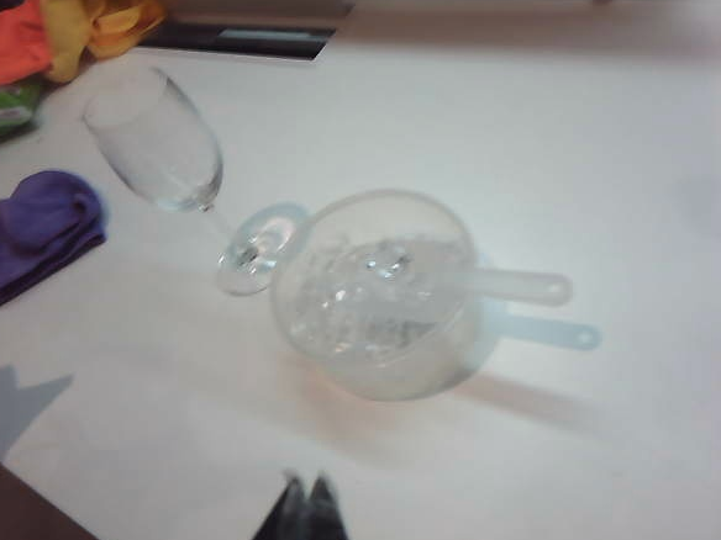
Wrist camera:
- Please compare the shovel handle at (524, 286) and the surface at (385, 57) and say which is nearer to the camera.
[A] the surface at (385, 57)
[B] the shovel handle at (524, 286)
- [B] the shovel handle at (524, 286)
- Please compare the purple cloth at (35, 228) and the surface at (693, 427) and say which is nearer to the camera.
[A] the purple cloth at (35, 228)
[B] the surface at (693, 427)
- [B] the surface at (693, 427)
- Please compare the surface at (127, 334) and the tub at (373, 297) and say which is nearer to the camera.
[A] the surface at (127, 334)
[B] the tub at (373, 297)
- [B] the tub at (373, 297)
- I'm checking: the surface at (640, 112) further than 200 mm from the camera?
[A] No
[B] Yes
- [B] Yes
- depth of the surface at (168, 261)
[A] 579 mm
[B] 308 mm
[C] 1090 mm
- [A] 579 mm
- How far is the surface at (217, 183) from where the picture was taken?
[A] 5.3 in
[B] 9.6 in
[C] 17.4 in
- [C] 17.4 in
